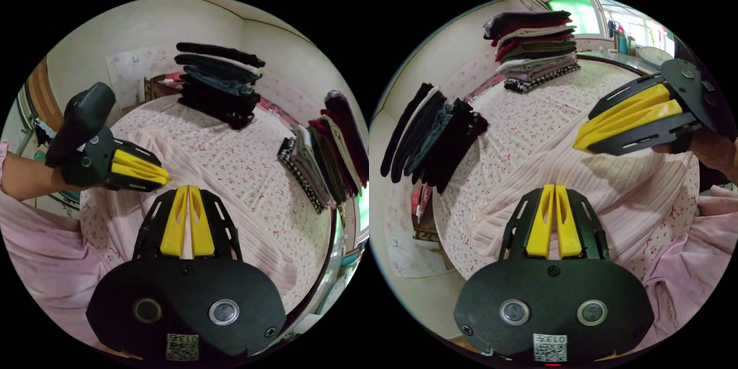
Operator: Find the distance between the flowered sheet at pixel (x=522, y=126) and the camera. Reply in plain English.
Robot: Relative to the camera, the flowered sheet at pixel (x=522, y=126) sits at a depth of 28.9 centimetres.
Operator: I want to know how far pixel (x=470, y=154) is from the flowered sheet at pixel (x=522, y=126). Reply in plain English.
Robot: From pixel (x=470, y=154) to the flowered sheet at pixel (x=522, y=126) it is 23.3 centimetres.
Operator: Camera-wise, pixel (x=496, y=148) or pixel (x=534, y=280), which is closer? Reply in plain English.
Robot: Between pixel (x=534, y=280) and pixel (x=496, y=148), the nearer to the camera turns out to be pixel (x=534, y=280).
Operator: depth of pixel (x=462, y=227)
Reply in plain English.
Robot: The distance from the camera to pixel (x=462, y=227) is 24.9 centimetres.
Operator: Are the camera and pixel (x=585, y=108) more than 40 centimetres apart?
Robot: No
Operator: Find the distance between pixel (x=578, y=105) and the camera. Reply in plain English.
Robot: The camera depth at pixel (x=578, y=105) is 26.4 centimetres.
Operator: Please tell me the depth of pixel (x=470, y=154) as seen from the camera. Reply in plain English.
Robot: Seen from the camera, pixel (x=470, y=154) lies at a depth of 32.7 centimetres.
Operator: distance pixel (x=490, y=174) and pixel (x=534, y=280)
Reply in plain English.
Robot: A string stretched from pixel (x=490, y=174) to pixel (x=534, y=280) would measure 29.1 centimetres.
